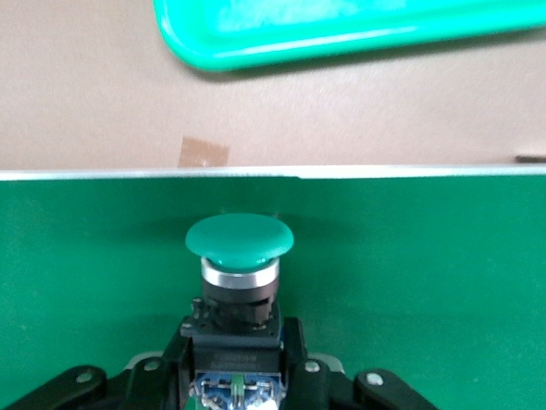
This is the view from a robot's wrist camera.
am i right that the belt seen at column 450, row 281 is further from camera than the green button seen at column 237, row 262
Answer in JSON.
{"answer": true}
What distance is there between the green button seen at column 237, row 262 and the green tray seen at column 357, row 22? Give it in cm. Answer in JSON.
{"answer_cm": 15.1}
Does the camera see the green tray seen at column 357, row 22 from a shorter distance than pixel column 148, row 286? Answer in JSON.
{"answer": false}
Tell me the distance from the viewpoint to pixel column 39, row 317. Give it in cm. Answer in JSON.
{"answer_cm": 16.2}
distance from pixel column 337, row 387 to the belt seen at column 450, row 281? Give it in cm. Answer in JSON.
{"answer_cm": 7.7}
